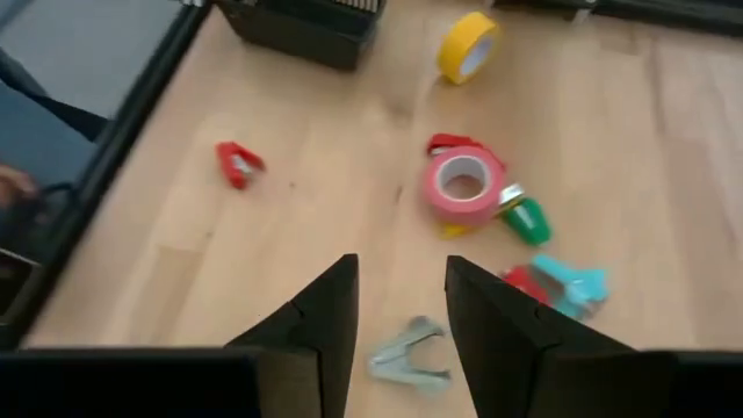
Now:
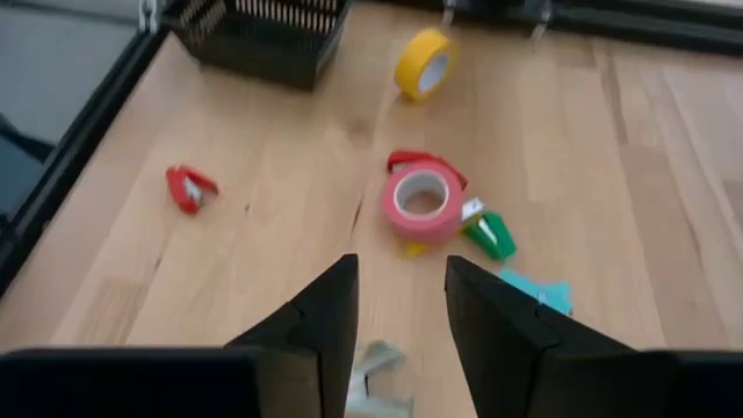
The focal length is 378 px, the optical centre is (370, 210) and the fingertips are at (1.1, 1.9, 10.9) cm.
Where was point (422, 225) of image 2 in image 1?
[461, 209]
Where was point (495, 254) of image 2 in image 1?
[530, 240]
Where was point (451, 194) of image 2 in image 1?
[490, 179]
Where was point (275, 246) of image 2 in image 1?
[320, 223]
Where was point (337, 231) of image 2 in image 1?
[378, 211]
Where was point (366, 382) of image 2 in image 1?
[407, 353]
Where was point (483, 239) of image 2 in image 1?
[519, 225]
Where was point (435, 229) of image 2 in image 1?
[474, 212]
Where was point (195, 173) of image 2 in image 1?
[243, 150]
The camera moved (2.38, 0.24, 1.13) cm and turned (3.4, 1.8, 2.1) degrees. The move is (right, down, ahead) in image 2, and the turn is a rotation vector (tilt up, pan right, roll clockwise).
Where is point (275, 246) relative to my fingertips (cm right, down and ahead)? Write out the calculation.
Same point in image 1: (320, 223)
Lens distortion: small
Corrected for the turn = (320, 223) rotated by (-3.4, -1.8, -2.1) degrees = (309, 248)
Disparity in x = 309 - 275 = 34 px
Pixels from centre = 309 - 370 = -61 px
Depth = (focal length * move right - pixels from centre * move ahead) / disparity = (378 * 2.38 - (-61) * 1.13) / 34 = (899.64 - (-68.93)) / 34 = 968.57 / 34 = 28.5 cm
Right of the camera = (x - centre x) * depth / focal length = (275 - 370) * 28.5 / 378 = -7.2 cm
Down from the camera = (y - centre y) * depth / focal length = (246 - 210) * 28.5 / 378 = 2.7 cm
From the fingertips = (right, down, depth) - fingertips = (-7.2, 2.7, 28.5) - (1.1, 1.9, 10.9) = (-8.3, 0.8, 17.6) cm
Between the fingers? no
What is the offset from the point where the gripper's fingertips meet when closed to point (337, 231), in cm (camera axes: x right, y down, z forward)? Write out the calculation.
Same point in image 1: (378, 211)
Lens distortion: small
Corrected for the turn = (378, 211) rotated by (-3.4, -1.8, -2.1) degrees = (367, 233)
Disparity in x = 367 - 337 = 30 px
Pixels from centre = 367 - 370 = -3 px
Depth = (focal length * move right - pixels from centre * move ahead) / disparity = (378 * 2.38 - (-3) * 1.13) / 30 = (899.64 - (-3.39)) / 30 = 903.03 / 30 = 30.1 cm
Right of the camera = (x - centre x) * depth / focal length = (337 - 370) * 30.1 / 378 = -2.6 cm
Down from the camera = (y - centre y) * depth / focal length = (231 - 210) * 30.1 / 378 = 1.7 cm
From the fingertips = (right, down, depth) - fingertips = (-2.6, 1.7, 30.1) - (1.1, 1.9, 10.9) = (-3.7, -0.2, 19.2) cm
Between the fingers? no
